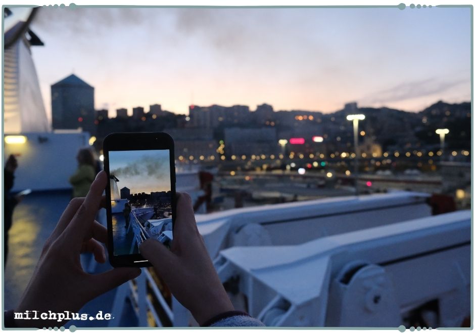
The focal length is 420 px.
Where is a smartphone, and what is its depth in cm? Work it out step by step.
Pixel: (139, 194)
Opposite edges: (134, 265), (143, 133)
Size in pixels = √((143 - 134)² + (265 - 133)²) = 132 px
True size ≈ 14.3 cm
Depth = focal length × true size / size in pixels = 420 × 14.3 / 132 = 45.5 cm
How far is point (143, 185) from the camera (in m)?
0.46
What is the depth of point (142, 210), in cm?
45.5
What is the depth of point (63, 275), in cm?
40.0
